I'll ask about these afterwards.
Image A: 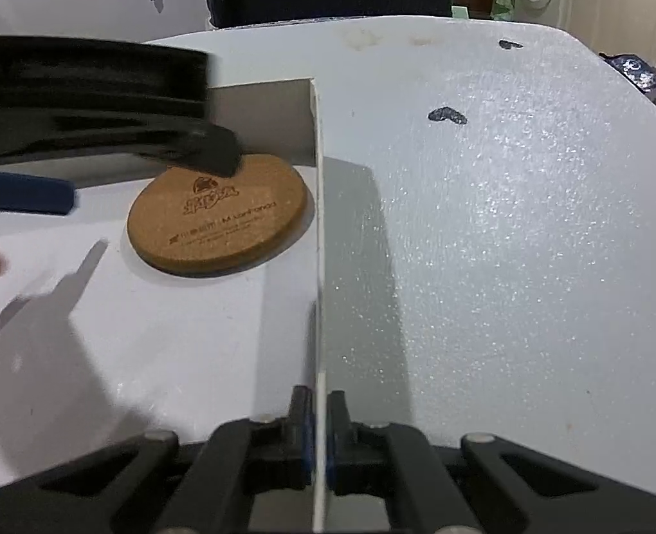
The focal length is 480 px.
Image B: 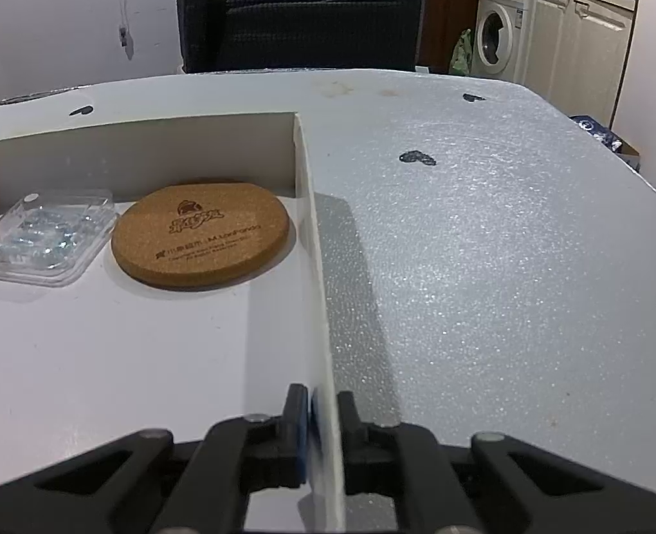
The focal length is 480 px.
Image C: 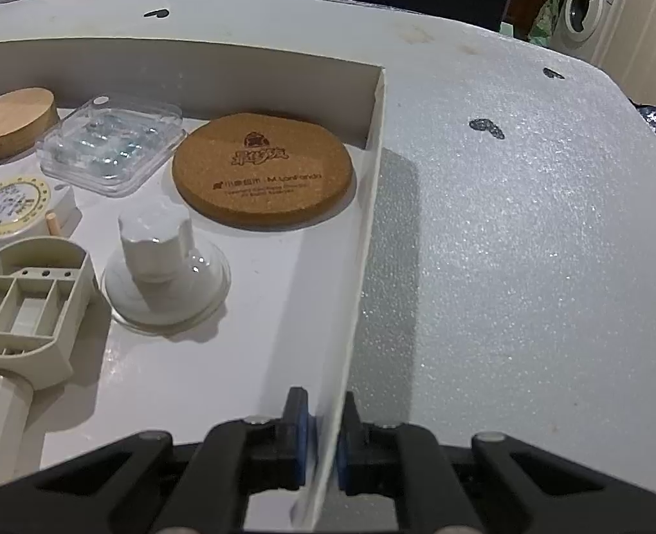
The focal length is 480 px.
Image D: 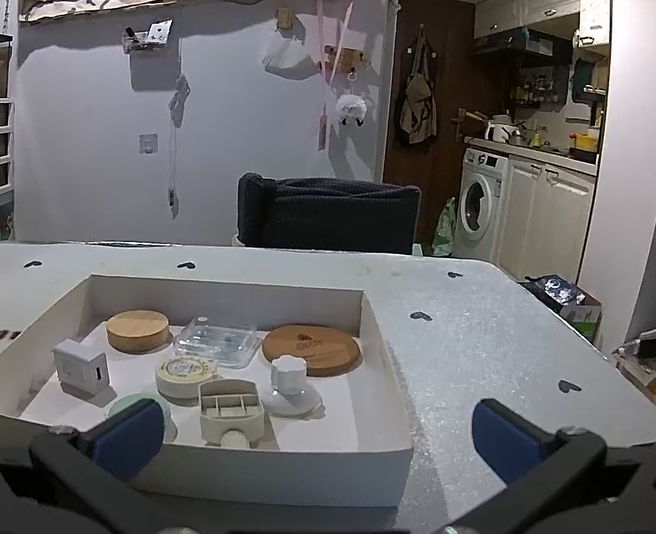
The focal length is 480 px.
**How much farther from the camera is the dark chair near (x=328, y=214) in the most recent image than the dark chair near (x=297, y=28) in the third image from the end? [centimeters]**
30.9 cm

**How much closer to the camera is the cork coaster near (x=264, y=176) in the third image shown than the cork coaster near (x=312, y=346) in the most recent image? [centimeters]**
23.0 cm

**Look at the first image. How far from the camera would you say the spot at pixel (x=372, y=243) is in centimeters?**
22.9 cm

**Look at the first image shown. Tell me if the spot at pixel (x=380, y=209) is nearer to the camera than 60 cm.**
yes

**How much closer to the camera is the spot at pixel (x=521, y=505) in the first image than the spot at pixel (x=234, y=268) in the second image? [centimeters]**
16.1 cm

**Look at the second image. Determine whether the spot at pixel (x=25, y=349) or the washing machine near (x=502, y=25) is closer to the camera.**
the spot at pixel (x=25, y=349)

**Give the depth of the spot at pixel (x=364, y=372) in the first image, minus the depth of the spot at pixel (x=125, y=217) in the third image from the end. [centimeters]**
-7.4 cm

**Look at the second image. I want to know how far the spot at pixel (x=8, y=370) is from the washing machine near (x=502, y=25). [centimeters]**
294.6 cm

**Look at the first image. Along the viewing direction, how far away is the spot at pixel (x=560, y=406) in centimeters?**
16.0 cm

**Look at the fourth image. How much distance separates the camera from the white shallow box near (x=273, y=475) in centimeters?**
26.3 cm

